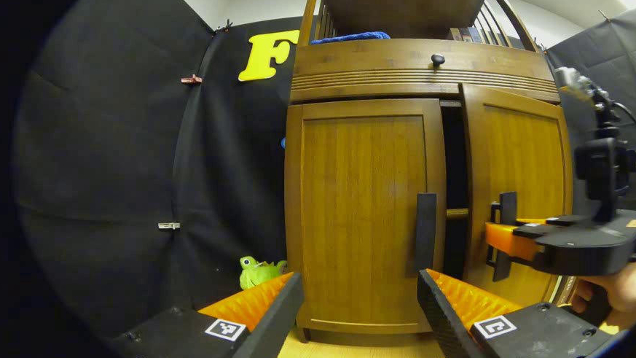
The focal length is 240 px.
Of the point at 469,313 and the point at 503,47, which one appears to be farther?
the point at 503,47

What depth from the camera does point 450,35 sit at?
1.869 feet

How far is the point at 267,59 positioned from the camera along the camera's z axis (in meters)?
0.954

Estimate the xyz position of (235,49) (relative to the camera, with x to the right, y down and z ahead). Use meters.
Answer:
(-0.460, -0.735, 0.983)

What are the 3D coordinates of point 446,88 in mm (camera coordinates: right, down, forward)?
(228, -187, 346)

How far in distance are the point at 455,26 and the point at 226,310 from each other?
1100 millimetres

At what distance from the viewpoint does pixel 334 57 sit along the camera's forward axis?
0.416 m

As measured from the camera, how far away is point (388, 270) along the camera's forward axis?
1.238 feet

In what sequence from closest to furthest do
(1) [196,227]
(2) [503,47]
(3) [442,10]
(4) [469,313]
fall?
1. (4) [469,313]
2. (2) [503,47]
3. (3) [442,10]
4. (1) [196,227]

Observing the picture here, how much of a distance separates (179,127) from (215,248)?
620 mm

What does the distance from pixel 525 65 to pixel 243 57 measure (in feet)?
3.747

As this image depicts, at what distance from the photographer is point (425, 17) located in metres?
0.618

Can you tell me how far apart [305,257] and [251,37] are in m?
1.200

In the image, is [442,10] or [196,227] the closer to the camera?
[442,10]

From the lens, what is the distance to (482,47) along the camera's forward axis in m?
0.321

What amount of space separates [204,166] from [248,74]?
1.675 ft

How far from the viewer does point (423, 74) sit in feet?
1.184

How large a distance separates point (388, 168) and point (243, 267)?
47.0 centimetres

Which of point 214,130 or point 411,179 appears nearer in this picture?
point 411,179

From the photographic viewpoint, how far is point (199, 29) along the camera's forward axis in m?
0.861

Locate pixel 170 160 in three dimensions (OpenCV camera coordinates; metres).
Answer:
(-0.642, -0.079, 0.860)

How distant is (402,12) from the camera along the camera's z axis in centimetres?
62.0

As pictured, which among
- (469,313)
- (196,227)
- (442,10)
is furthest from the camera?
(196,227)
